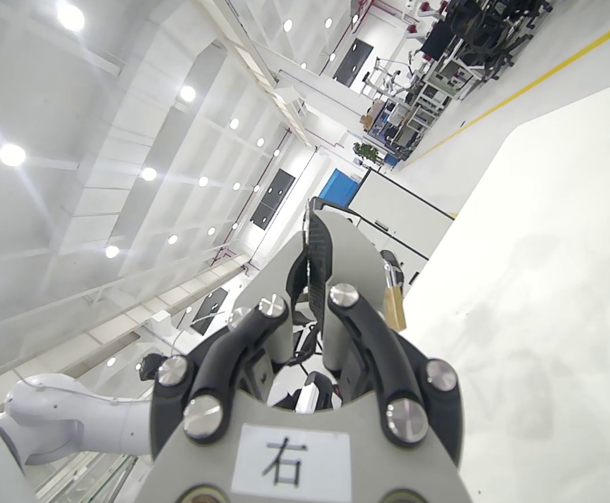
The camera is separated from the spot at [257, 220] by 625.5 centimetres.
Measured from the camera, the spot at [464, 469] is 25.5 centimetres away.
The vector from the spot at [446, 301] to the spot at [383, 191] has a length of 183.0 centimetres.
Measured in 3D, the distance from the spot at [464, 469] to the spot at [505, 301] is 18.0 centimetres.
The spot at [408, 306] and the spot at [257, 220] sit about 588.3 centimetres from each other.
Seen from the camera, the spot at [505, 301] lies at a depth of 32.0 centimetres.
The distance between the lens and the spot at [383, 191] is 213.6 centimetres.
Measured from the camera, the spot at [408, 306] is 56.8 centimetres away.
